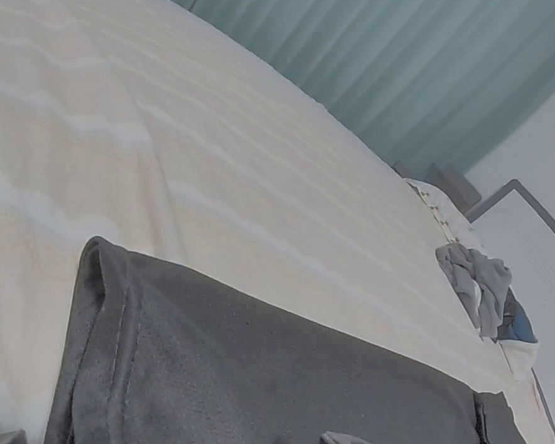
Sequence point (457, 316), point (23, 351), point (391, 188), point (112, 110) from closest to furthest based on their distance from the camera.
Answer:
point (23, 351) → point (112, 110) → point (457, 316) → point (391, 188)

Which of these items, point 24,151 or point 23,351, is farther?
point 24,151

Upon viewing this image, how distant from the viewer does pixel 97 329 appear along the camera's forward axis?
0.089m

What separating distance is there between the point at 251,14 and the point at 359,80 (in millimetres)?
566

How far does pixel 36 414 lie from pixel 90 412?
0.016 m

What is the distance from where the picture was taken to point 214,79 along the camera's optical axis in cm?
44.0

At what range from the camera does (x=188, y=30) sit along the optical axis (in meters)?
0.674

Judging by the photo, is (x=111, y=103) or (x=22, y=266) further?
(x=111, y=103)

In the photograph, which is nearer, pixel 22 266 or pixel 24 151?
pixel 22 266

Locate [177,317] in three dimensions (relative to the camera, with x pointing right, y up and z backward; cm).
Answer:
(-3.5, -3.4, -11.0)

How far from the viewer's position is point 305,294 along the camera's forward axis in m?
0.216

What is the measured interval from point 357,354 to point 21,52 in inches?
11.72

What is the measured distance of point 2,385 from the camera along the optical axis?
5.8 centimetres

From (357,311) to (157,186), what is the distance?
0.588ft

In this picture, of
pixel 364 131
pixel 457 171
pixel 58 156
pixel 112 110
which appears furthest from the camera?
pixel 457 171

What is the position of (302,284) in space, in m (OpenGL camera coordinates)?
(0.018, -0.041, -0.221)

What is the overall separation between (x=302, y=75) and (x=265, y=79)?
0.817m

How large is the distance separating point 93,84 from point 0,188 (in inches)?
5.26

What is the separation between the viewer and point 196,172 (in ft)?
0.721

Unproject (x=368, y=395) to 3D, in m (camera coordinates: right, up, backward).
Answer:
(0.054, -0.090, -0.164)

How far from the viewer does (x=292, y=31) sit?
54.71 inches

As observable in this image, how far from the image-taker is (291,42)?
55.83 inches

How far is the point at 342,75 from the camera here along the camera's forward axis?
1.536m
